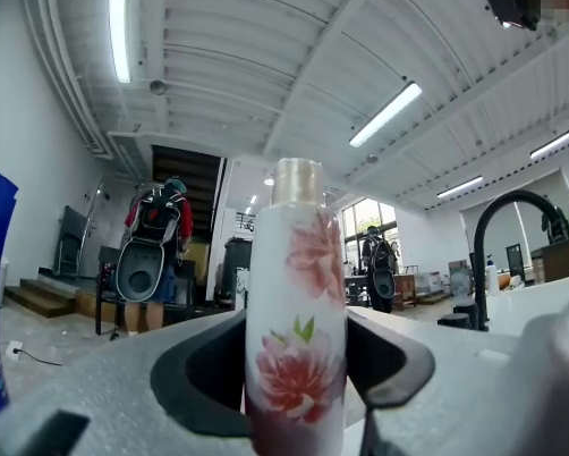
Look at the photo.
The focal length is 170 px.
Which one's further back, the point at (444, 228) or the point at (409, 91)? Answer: point at (444, 228)
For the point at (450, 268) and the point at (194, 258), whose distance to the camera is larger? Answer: point at (450, 268)
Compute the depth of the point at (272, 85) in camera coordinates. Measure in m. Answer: 1.76
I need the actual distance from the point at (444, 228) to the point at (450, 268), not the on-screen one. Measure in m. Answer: 1.23
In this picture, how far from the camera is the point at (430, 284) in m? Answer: 3.97
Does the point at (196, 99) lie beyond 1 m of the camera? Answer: yes
